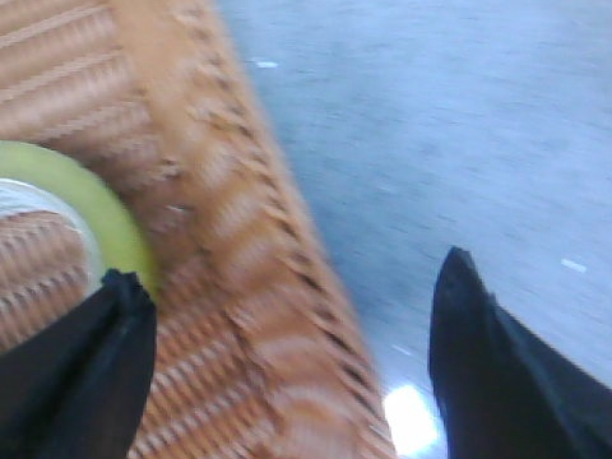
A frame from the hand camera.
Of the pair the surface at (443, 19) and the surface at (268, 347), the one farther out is the surface at (443, 19).
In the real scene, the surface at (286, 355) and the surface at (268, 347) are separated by one centimetre, point to point.
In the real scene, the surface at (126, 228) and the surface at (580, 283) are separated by twenty-two centimetres, point to point.
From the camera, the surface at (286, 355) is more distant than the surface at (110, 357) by fifteen centimetres.
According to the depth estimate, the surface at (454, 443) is eleven centimetres from the camera.
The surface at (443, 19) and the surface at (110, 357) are twenty-nine centimetres apart.
